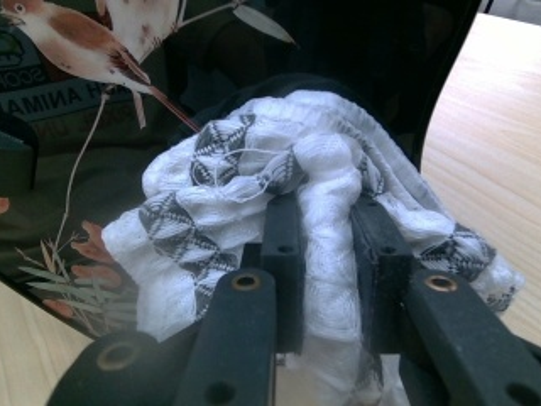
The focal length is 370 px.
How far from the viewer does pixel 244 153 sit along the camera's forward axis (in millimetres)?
102

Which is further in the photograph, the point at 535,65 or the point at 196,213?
the point at 535,65

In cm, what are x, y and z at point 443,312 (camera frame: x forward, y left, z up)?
(5.9, -2.9, -1.8)

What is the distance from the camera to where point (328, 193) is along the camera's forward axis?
0.092m

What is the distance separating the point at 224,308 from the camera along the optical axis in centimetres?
6.2

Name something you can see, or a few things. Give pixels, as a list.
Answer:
- painted bird [75,43]
- glossy black tray [58,170]

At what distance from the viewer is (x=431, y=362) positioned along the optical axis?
0.062 meters

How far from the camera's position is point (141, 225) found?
0.324ft

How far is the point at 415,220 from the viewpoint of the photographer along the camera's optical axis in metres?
0.097

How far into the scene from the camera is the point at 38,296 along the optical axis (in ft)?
0.549

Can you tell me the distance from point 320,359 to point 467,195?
202 mm

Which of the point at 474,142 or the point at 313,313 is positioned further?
the point at 474,142

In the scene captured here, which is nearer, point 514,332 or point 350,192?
point 350,192

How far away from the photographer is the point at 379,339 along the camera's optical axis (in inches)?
3.02

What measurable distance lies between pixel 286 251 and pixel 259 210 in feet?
0.075

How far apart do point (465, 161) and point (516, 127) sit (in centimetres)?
5.7

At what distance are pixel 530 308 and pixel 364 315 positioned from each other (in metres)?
0.157

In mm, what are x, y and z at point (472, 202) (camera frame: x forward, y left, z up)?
(234, -132, 1)
